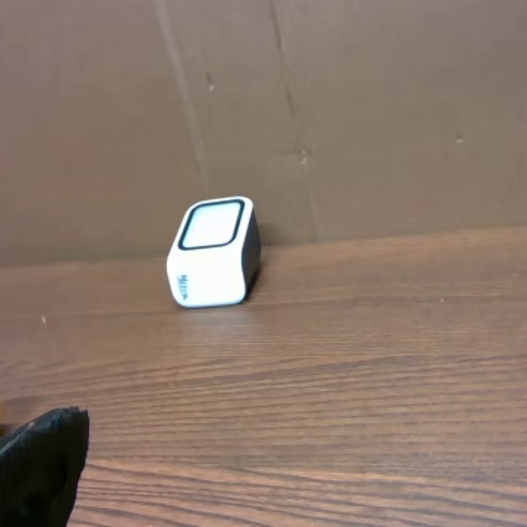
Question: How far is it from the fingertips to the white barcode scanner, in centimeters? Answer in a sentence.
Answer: I'd put it at 43.7cm.

